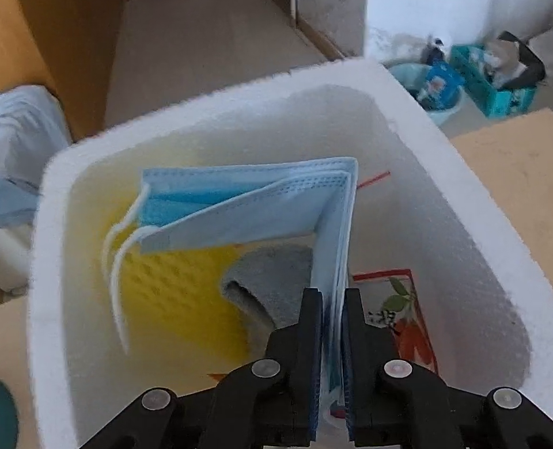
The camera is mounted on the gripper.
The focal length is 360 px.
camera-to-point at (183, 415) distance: 7.1 centimetres
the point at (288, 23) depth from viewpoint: 205.7 centimetres
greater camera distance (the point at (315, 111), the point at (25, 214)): the point at (25, 214)
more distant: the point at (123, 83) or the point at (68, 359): the point at (123, 83)
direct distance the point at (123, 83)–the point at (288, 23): 111.8 centimetres
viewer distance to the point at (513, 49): 126.9 centimetres
